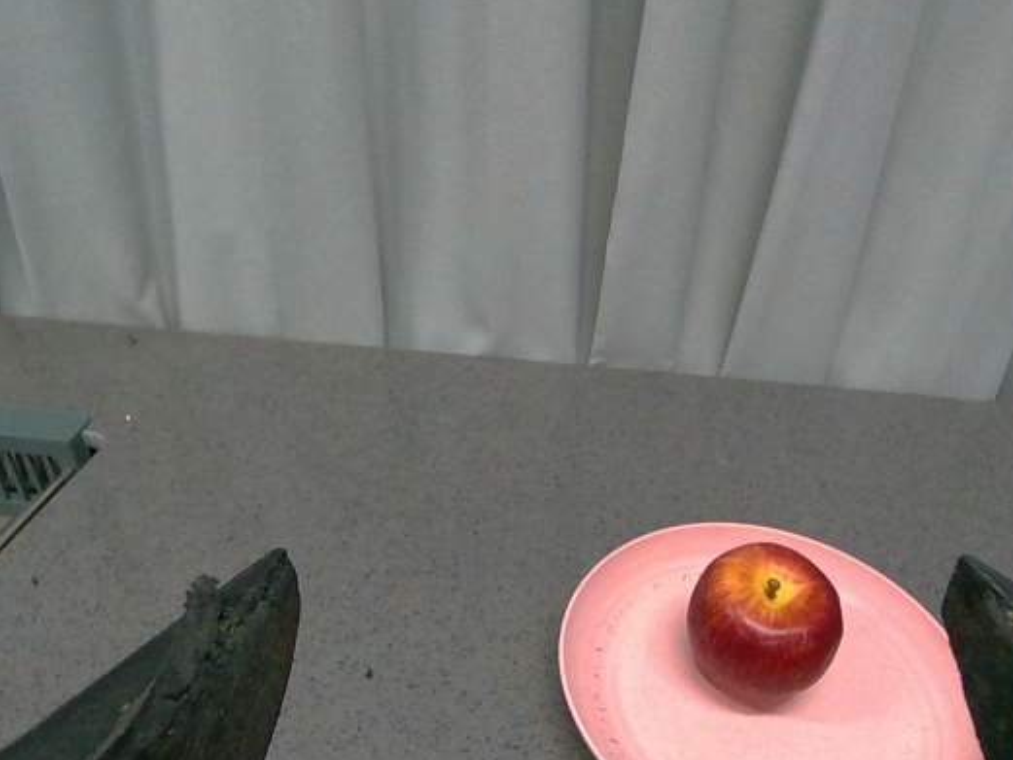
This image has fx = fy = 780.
Prompt: How much is the width of the apple in mm?
Response: around 79 mm

